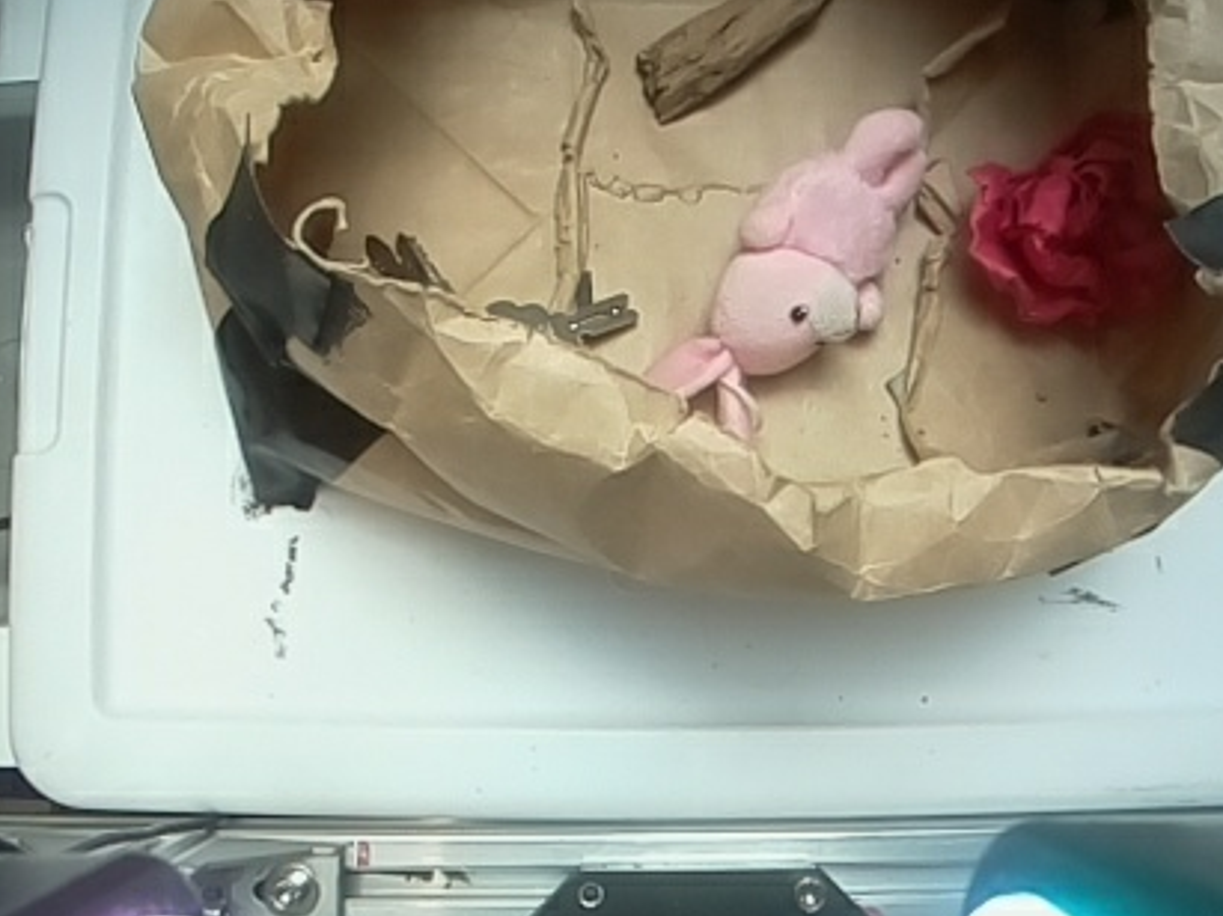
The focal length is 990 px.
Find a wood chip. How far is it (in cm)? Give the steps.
Pixel: (733, 43)
Endpoints: (714, 6), (753, 69)
Size in pixels = √((753 − 714)² + (69 − 6)²) = 74 px
True size ≈ 2.3 cm
Distance = focal length × true size / size in pixels = 990 × 2.3 / 74 = 30.8 cm
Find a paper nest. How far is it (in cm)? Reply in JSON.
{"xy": [551, 435], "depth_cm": 17.9}
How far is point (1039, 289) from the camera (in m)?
0.269
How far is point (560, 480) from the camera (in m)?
0.187
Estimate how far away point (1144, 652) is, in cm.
28.7
